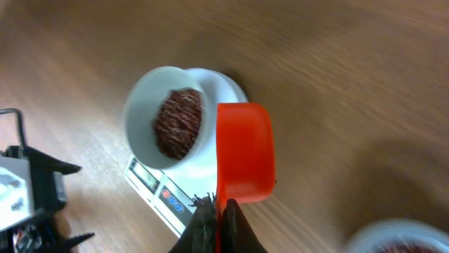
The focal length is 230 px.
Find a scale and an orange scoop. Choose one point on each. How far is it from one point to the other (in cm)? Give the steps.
Scale: pixel (165, 189), depth ≈ 33.1 cm
Orange scoop: pixel (245, 148), depth ≈ 10.8 cm
Difference across the image ≈ 12.4 cm
Depth difference = 33.1 − 10.8 = 22.3 cm
Distance = √(difference across the image² + depth difference²) = √(12.4² + 22.3²) = 25.5 cm
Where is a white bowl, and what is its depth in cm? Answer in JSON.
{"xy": [167, 78], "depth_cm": 28.8}
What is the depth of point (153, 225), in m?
0.358
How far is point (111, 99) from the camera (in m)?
0.435
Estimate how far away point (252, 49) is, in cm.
31.6
